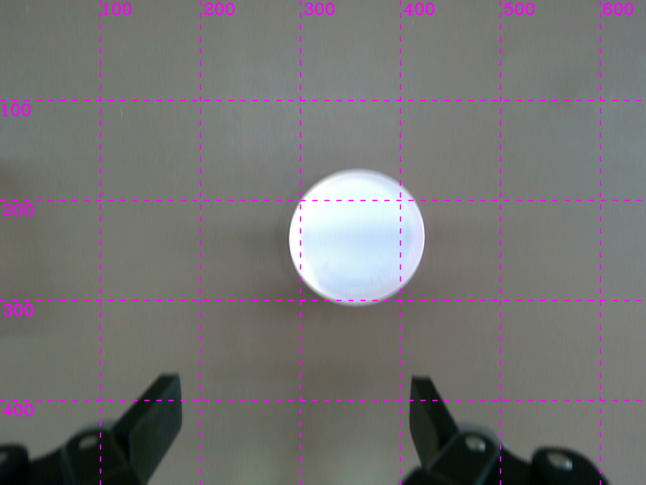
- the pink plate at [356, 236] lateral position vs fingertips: Right 58 mm.
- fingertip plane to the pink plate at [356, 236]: 389 mm.
